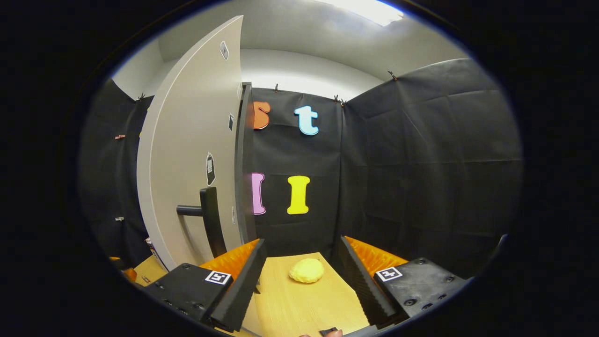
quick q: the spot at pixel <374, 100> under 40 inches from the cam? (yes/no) yes
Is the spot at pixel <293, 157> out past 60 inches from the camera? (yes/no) no
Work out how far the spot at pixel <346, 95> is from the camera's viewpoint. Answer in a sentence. That's 42.8 inches.
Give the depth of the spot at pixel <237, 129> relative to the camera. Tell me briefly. Close to 12.9 inches.
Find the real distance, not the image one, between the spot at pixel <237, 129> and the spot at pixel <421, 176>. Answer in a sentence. They're about 25.7 inches apart.
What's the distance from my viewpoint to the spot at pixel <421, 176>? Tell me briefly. About 17.9 inches.
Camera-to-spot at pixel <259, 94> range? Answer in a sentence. I'd estimate 31.7 inches.
